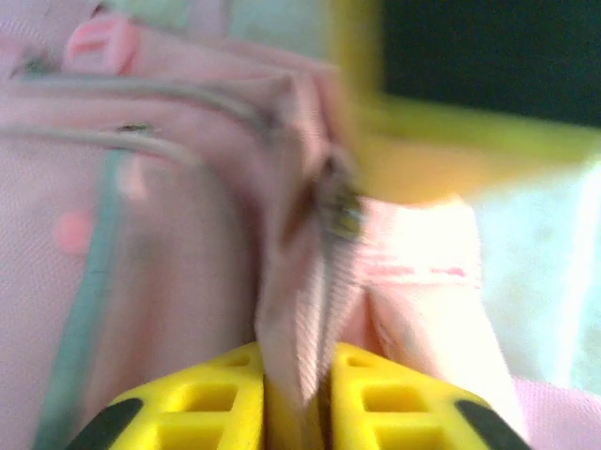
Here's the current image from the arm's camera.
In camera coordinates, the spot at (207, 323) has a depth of 11 cm.
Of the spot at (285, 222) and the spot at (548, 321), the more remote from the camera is the spot at (548, 321).
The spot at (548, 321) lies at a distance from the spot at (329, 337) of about 12 cm.
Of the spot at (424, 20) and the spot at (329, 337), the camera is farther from the spot at (329, 337).
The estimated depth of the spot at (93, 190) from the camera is 13 cm.
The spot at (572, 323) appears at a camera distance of 15 cm.
